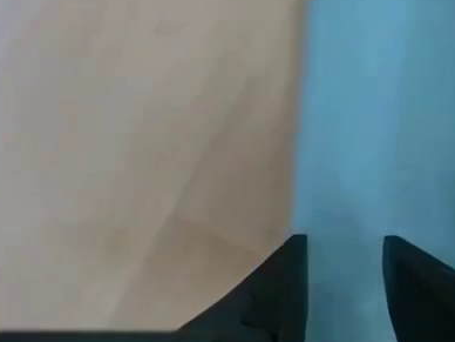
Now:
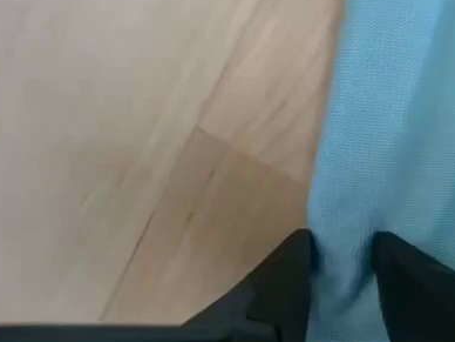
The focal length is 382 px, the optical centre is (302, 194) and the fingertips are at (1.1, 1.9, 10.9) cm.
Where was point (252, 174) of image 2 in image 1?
[222, 250]
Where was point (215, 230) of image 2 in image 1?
[189, 292]
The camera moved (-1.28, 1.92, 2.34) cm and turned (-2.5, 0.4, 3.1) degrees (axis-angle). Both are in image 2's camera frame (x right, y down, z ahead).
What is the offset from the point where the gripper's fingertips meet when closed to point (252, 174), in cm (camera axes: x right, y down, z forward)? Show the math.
Same point in image 1: (222, 250)
Lens distortion: small
Corrected for the turn = (222, 250) rotated by (2.5, -0.4, -3.1) degrees = (222, 237)
Shift in y = 237 - 174 = 63 px
Pixels from centre = 237 - 194 = 43 px
Depth = (focal length * move down - pixels from centre * move ahead) / shift = (382 * 1.92 - 43 * 2.34) / 63 = (733.44 - 100.62) / 63 = 632.82 / 63 = 10.0 cm
Right of the camera = (x - centre x) * depth / focal length = (252 - 302) * 10.0 / 382 = -1.3 cm
Down from the camera = (y - centre y) * depth / focal length = (174 - 194) * 10.0 / 382 = -0.5 cm
From the fingertips = (right, down, depth) - fingertips = (-1.3, -0.5, 10.0) - (1.1, 1.9, 10.9) = (-2.4, -2.4, -0.9) cm
If I closed now, would that point be between the fingertips? no
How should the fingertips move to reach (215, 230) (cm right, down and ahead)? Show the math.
Same point in image 1: (189, 292)
Lens distortion: small
Corrected for the turn = (189, 292) rotated by (2.5, -0.4, -3.1) degrees = (192, 281)
Shift in y = 281 - 230 = 51 px
Pixels from centre = 281 - 194 = 87 px
Depth = (focal length * move down - pixels from centre * move ahead) / shift = (382 * 1.92 - 87 * 2.34) / 51 = (733.44 - 203.58) / 51 = 529.86 / 51 = 10.4 cm
Right of the camera = (x - centre x) * depth / focal length = (215 - 302) * 10.4 / 382 = -2.4 cm
Down from the camera = (y - centre y) * depth / focal length = (230 - 194) * 10.4 / 382 = 1.0 cm
From the fingertips = (right, down, depth) - fingertips = (-2.4, 1.0, 10.4) - (1.1, 1.9, 10.9) = (-3.5, -0.9, -0.5) cm
If I closed now, would that point be between the fingertips? maybe
